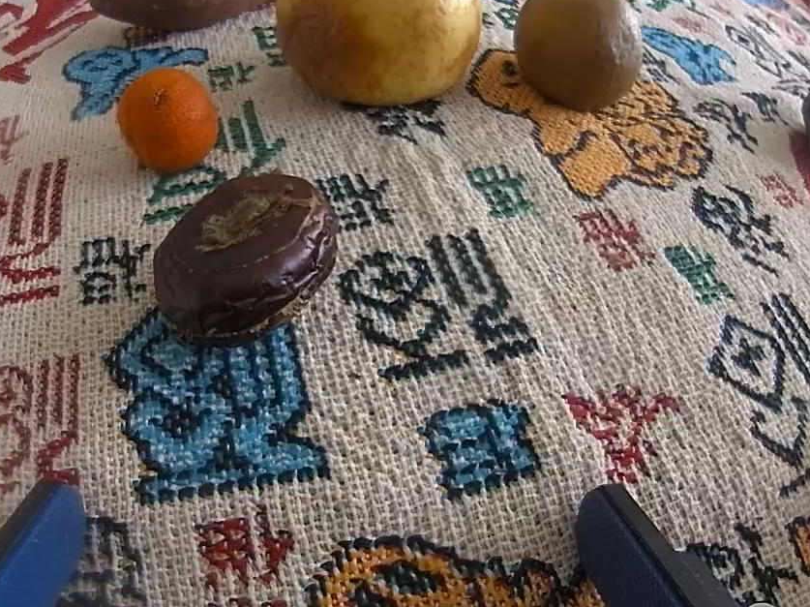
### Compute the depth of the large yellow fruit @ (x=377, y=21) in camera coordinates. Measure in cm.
Approx. 15.4 cm

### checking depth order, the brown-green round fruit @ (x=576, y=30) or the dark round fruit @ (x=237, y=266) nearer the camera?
The dark round fruit

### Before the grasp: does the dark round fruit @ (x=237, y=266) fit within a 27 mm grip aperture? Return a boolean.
False

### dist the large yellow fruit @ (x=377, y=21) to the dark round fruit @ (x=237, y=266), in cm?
Approx. 8.9 cm

